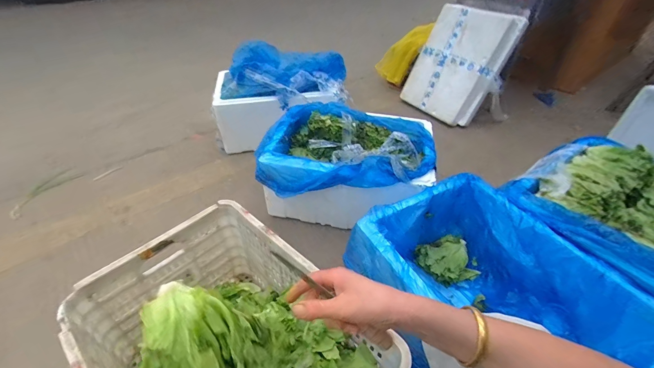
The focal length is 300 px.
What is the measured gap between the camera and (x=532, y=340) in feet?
1.087

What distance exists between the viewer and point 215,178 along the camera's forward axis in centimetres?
148.2

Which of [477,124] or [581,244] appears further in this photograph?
[477,124]

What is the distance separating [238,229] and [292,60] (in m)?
1.196

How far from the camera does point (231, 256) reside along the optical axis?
993 millimetres

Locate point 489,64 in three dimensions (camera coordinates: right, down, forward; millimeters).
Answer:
(902, -664, 1685)

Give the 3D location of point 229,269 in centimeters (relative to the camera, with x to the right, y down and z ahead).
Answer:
(-32.4, 28.5, 100.9)

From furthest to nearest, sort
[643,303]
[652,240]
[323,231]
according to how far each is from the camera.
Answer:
[323,231]
[652,240]
[643,303]

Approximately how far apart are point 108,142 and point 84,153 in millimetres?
147

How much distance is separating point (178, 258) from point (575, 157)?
133.2cm

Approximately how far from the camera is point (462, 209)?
1.005 metres

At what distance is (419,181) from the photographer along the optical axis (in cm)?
100.6

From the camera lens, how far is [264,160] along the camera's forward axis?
109.0 cm

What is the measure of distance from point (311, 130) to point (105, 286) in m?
0.846

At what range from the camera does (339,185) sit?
3.431 feet

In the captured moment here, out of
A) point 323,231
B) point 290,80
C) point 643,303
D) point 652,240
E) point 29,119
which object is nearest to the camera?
point 643,303

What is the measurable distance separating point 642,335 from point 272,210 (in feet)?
3.619

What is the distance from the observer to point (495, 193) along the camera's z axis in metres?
0.928

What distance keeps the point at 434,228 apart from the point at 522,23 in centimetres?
112.9

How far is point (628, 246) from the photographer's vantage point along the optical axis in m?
0.735

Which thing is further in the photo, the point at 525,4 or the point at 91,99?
the point at 91,99

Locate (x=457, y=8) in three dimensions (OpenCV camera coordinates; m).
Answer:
(0.764, -1.024, 1.775)

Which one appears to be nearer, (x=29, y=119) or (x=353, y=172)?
(x=353, y=172)
